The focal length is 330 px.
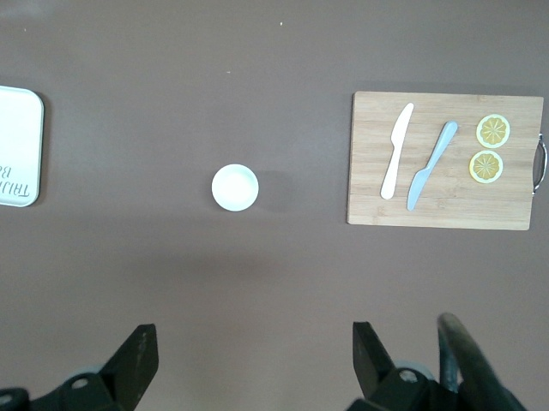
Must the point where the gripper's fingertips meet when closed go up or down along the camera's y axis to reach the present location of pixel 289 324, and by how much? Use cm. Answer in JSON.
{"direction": "down", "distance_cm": 16.9}

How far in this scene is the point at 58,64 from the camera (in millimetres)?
610

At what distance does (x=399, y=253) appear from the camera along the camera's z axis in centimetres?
62.3

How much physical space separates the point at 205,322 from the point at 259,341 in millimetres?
112

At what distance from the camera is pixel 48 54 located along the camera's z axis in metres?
0.61

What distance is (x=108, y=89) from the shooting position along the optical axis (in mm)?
611

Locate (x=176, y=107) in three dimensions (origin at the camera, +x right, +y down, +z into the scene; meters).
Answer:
(-0.185, -0.184, 0.611)

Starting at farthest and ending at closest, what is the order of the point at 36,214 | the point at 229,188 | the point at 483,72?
1. the point at 36,214
2. the point at 483,72
3. the point at 229,188

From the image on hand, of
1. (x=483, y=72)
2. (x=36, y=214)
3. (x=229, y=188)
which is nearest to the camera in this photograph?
(x=229, y=188)

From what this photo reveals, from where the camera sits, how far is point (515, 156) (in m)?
0.59

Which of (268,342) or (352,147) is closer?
(352,147)

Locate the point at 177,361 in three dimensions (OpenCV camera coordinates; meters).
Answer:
(-0.198, 0.310, 0.659)

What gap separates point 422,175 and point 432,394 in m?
0.55

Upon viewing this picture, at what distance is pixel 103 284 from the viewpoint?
2.125 ft

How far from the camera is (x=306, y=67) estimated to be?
1.958ft

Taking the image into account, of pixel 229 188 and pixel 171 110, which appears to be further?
pixel 171 110

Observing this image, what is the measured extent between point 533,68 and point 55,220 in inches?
36.49

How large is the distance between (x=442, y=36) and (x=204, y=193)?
0.51 m

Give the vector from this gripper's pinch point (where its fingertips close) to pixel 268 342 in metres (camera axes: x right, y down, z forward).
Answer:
(-0.004, 0.208, 0.485)

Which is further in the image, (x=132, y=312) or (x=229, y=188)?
(x=132, y=312)

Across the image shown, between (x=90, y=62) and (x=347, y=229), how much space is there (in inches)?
22.37

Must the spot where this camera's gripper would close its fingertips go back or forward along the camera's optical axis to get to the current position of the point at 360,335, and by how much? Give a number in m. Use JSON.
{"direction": "back", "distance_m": 0.029}

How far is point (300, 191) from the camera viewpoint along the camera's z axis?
61.8cm

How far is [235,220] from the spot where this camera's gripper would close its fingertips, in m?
0.47

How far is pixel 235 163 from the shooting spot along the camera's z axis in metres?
0.62

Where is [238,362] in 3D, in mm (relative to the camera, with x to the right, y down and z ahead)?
(-75, 309, 655)

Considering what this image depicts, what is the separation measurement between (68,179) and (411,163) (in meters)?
0.64
